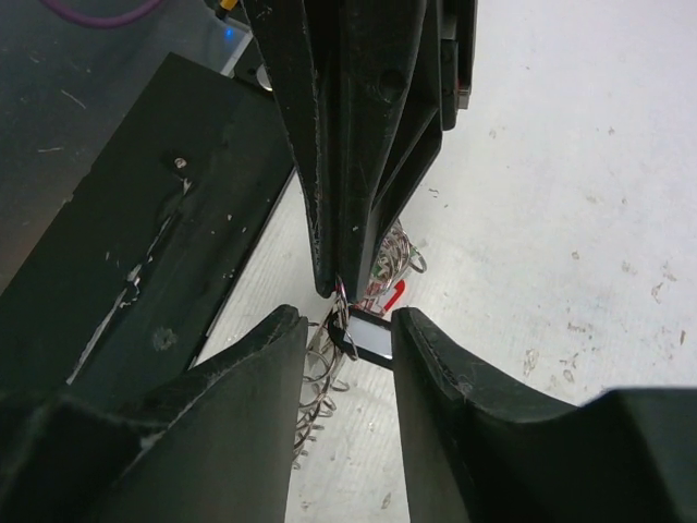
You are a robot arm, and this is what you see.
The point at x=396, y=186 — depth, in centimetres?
18.8 centimetres.

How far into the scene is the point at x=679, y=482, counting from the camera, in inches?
1.2 inches.

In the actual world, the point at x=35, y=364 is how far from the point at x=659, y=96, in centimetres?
57.9 centimetres.

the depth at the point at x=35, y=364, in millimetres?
310 millimetres.

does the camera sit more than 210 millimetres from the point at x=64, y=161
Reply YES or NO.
YES.

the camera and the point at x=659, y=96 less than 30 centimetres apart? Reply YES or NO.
NO.

